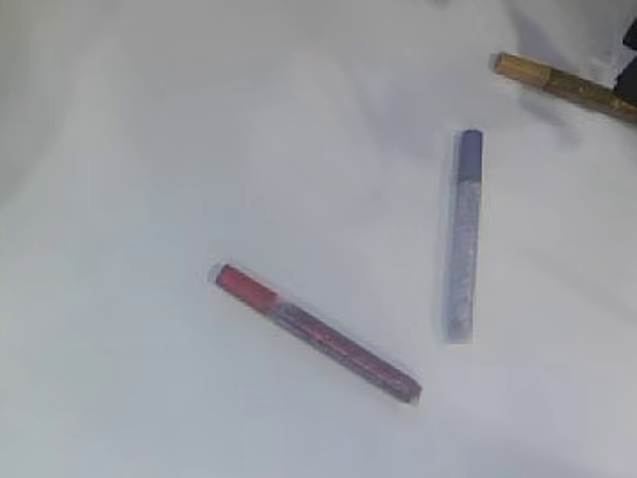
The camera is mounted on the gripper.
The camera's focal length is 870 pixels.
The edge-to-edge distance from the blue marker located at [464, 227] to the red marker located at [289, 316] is 37mm.
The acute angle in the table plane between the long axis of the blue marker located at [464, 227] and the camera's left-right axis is 85°.
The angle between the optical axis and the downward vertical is 23°.
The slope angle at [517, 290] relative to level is 0°.
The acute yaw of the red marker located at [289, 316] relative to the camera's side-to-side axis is 30°.
